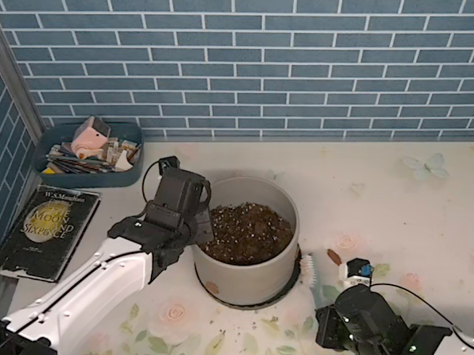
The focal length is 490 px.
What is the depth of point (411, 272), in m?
0.999
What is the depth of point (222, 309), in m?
0.936
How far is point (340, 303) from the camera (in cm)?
69.6
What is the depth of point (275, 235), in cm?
93.6
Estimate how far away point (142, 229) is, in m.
0.633
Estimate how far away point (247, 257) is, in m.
0.907
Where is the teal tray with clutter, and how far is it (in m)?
(90, 153), 1.133 m
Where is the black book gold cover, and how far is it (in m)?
(39, 245), 1.012 m
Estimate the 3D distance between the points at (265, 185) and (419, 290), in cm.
37.7
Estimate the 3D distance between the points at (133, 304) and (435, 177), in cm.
74.6
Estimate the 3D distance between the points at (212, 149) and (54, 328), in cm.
79.9
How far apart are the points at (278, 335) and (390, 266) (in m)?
0.276
